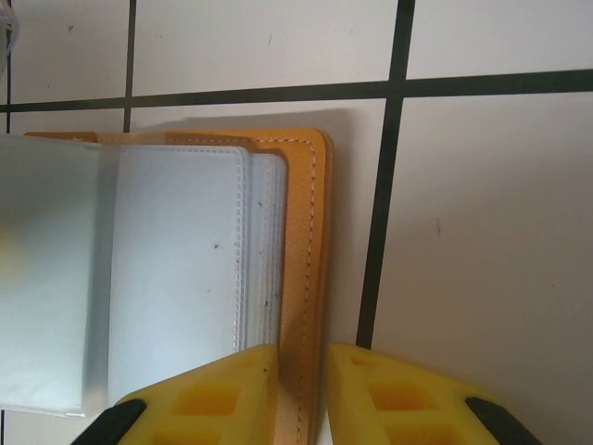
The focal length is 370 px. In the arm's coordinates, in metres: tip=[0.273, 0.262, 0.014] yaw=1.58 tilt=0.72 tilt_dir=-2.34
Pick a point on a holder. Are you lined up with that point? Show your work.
Holder: pixel (306, 278)
Spot straight below the gripper: (304, 361)
Error right in the image ≈ 0.002 m
Error up in the image ≈ 0.022 m
Image right, in the arm's axes = (cos(yaw), sin(yaw)) = (cos(1.58), sin(1.58)) = (-0.009, 1.000)
Image up, in the arm's axes = (-sin(yaw), cos(yaw)) = (-1.000, -0.009)
Move = error right × image right + error up × image up = 0.002 × (-0.009, 1.000) + 0.022 × (-1.000, -0.009) = (-0.022, 0.002) m
New position = tip + move = (0.273, 0.262) + (-0.022, 0.002) = (0.251, 0.264) m
Distance to move = √((-0.022)² + 0.002²) = 0.022 m
Lined up (within 0.02 m)? 0.022 ≥ 0.02, so no
